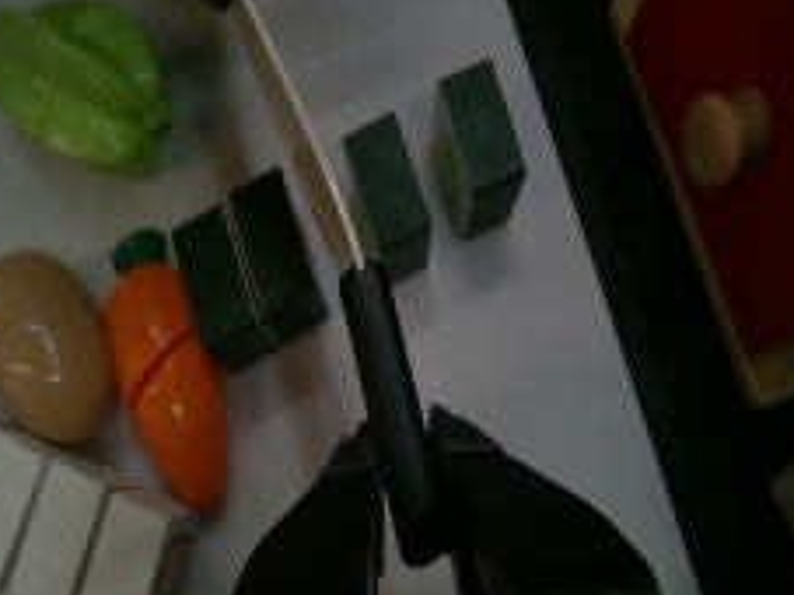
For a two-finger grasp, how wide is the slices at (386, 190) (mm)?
22
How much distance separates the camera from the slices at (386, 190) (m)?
0.210
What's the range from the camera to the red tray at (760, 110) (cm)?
19.0
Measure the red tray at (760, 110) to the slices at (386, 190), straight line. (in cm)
13.4
